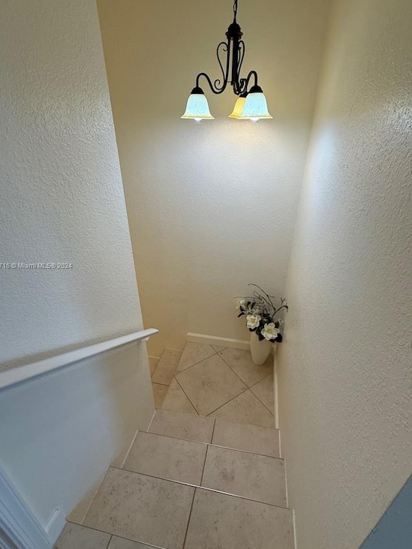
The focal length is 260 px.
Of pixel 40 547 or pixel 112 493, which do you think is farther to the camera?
pixel 112 493

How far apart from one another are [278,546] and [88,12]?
2.33 metres

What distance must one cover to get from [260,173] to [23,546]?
7.66 feet

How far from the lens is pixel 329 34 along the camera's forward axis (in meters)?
1.46

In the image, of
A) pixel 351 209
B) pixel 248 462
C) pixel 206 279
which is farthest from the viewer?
pixel 206 279

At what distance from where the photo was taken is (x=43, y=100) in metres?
0.82

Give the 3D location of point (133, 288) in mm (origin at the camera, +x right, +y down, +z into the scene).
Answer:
(-408, 78, 1519)

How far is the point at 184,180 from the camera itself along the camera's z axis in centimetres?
220

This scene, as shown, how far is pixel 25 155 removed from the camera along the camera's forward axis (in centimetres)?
79

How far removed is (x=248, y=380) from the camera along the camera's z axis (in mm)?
2518

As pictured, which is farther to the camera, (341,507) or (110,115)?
(110,115)

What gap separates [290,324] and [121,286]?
1.23 metres

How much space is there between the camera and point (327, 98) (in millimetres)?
1379

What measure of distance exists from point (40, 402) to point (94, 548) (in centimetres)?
69

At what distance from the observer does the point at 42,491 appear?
1.06 metres

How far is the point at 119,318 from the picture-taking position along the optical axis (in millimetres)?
1409

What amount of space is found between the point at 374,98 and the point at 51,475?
1778 millimetres

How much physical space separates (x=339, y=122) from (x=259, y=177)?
37.6 inches

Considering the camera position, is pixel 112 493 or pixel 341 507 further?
pixel 112 493

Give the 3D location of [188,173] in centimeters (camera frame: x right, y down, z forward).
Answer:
(-14, -85, 216)

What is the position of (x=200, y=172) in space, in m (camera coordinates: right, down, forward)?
(-0.04, -0.85, 2.14)

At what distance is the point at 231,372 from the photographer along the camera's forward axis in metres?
2.62

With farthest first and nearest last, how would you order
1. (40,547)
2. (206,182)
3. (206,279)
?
(206,279)
(206,182)
(40,547)
